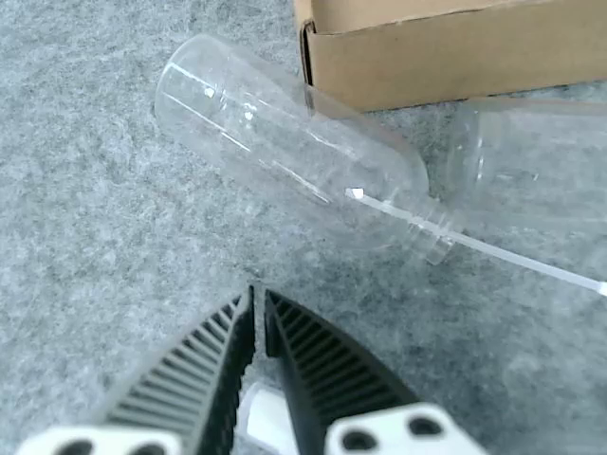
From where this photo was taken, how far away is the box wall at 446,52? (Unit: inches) I'd say 5.7 inches.
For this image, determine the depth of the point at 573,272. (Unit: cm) About 14.3 centimetres.
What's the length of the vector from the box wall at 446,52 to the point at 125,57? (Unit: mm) roughly 130 millimetres
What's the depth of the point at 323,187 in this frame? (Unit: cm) 14.8 centimetres, roughly.
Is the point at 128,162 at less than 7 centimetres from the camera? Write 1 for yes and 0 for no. 0
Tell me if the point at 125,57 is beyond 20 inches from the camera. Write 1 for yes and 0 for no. 0
